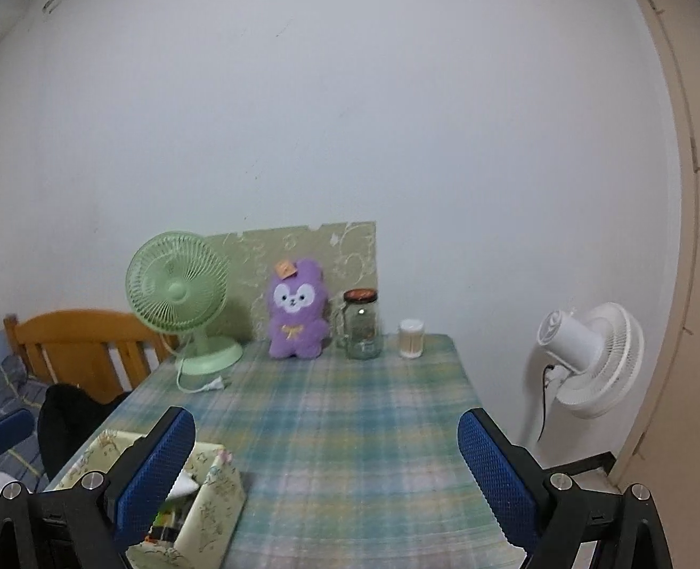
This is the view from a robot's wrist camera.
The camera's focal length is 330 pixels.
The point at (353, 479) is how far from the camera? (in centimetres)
Approximately 37.3 cm.
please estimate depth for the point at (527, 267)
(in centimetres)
Its depth is about 74.6 cm.
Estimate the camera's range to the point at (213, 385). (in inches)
23.1 in, roughly.
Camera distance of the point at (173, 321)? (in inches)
I'd estimate 22.9 in.
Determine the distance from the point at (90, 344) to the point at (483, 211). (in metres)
It comes to 1.203 m.
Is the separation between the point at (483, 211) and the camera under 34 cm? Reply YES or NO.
NO.
